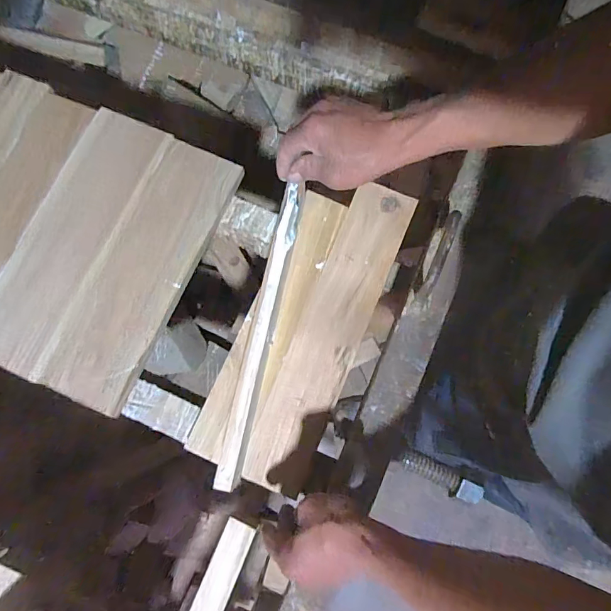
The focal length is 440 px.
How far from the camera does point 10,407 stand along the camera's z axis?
74.5cm

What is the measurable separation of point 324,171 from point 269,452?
1.183ft

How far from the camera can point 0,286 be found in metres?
0.619

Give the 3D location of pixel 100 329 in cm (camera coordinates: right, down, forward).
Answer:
(-28.8, 3.4, 61.3)

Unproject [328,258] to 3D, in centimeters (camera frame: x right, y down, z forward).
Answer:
(3.3, -6.7, 62.8)

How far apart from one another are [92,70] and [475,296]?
1119mm

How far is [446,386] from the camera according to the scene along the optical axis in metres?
0.610

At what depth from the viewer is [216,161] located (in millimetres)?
655

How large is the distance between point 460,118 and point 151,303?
0.455 m

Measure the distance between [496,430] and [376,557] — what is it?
0.919 feet

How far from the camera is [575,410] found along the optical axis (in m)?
0.298

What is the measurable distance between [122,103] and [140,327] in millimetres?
888

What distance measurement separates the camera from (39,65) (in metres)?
1.092

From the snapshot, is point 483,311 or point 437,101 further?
point 483,311

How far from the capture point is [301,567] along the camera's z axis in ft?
1.356

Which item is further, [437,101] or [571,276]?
[571,276]

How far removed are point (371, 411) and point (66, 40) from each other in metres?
1.180

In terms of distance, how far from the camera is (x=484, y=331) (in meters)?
0.604

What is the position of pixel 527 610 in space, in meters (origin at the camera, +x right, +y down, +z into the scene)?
(0.136, 0.188, 0.268)

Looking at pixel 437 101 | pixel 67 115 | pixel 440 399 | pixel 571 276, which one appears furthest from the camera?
pixel 67 115

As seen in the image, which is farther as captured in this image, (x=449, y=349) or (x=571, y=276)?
(x=449, y=349)

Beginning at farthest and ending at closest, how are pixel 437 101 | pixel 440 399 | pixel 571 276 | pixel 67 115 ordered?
pixel 67 115, pixel 440 399, pixel 571 276, pixel 437 101

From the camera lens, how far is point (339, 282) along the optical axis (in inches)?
24.37
